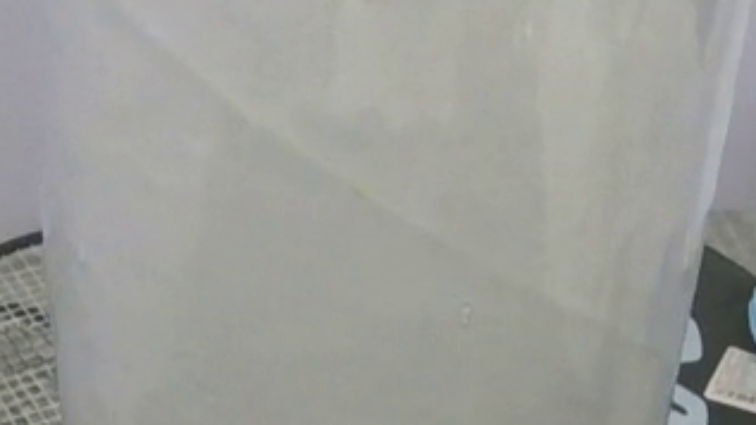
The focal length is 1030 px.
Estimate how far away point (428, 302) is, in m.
0.073
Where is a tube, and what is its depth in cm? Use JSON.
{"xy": [385, 292], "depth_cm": 7.3}
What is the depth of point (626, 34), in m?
0.069
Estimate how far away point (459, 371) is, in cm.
7.6
